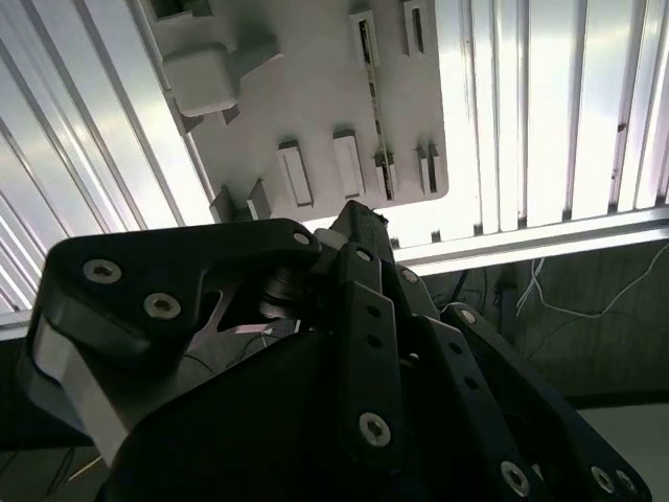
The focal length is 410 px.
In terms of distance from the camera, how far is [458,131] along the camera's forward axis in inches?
13.52

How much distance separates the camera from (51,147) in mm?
367

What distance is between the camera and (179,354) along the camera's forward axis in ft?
0.238

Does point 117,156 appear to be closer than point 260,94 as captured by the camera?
No

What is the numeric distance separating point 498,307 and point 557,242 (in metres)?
1.169

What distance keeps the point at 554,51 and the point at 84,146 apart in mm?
397

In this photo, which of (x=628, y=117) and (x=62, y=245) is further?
(x=628, y=117)

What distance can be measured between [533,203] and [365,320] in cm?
34.0

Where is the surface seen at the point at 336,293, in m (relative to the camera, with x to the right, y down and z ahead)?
(0.001, 0.011, 0.103)

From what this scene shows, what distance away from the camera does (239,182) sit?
370 mm

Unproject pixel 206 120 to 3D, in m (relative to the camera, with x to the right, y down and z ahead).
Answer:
(-0.105, -0.106, 0.341)

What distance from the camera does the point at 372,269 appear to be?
0.118 meters

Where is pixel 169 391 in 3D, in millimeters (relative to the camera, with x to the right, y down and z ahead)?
(-28, 25, 71)

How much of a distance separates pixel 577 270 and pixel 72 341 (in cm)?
157.8

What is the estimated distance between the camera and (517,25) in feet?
0.986

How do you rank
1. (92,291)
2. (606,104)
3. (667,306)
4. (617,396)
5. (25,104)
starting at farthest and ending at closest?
1. (617,396)
2. (667,306)
3. (25,104)
4. (606,104)
5. (92,291)

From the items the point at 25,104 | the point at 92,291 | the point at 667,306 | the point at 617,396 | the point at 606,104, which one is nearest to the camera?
the point at 92,291

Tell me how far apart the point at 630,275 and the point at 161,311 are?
1.679m

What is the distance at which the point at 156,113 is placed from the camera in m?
0.347

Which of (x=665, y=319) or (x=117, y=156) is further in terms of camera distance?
(x=665, y=319)

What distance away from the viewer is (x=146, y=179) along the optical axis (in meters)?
0.380

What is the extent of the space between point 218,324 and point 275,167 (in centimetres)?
27.2

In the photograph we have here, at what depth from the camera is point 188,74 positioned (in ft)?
0.630
